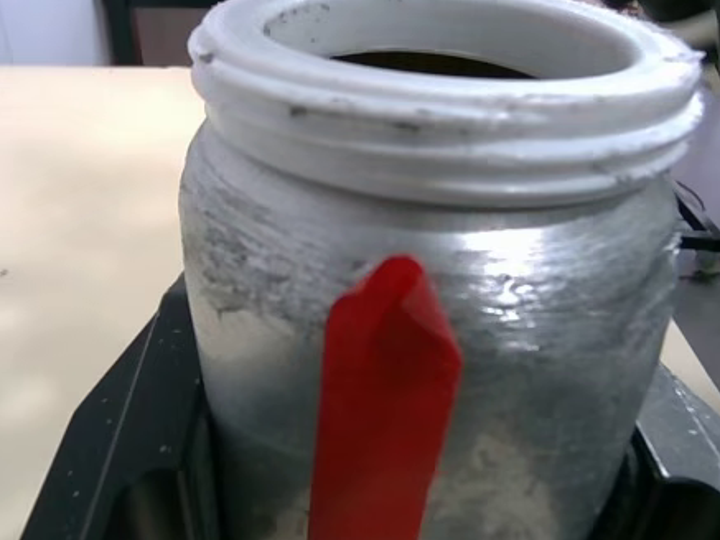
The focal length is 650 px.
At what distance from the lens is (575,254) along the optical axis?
5.4 cm

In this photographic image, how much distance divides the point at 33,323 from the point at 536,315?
27.4 centimetres

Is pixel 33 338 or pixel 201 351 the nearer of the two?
pixel 201 351

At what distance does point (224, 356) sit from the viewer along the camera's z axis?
0.192 feet

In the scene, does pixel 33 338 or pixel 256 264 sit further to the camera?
pixel 33 338

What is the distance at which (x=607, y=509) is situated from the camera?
6.5 centimetres

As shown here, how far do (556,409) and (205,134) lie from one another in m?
0.039

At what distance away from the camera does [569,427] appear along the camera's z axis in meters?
0.057

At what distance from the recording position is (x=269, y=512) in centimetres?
6.3

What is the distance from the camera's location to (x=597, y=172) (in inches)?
2.05

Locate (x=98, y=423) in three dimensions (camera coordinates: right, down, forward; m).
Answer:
(-0.025, 0.015, 0.062)

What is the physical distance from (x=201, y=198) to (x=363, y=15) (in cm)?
2.7

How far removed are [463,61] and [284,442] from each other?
0.146ft

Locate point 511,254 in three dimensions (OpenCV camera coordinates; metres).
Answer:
(0.012, -0.001, 0.053)

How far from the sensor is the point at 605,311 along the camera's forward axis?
0.056 meters

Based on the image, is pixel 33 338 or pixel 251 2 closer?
pixel 251 2

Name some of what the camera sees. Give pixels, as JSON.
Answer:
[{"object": "jar", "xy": [437, 316]}]

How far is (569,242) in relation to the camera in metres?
0.054
